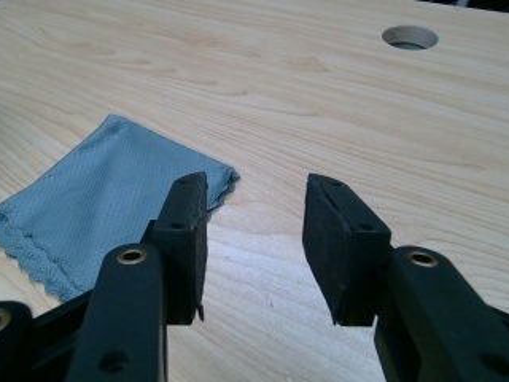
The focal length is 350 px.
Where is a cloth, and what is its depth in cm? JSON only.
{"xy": [107, 201], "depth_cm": 22.9}
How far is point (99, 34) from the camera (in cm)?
39.8
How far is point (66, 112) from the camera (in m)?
0.30
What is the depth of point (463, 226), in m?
0.19
